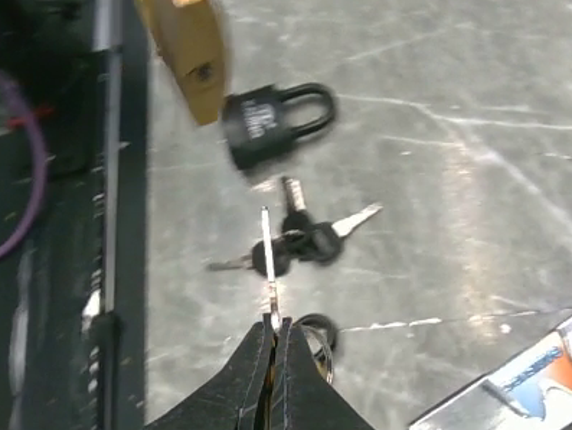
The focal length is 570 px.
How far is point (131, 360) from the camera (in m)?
0.43
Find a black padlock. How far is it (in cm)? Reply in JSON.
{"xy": [260, 133], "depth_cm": 41.6}
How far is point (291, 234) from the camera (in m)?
0.40
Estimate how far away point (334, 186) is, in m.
0.42
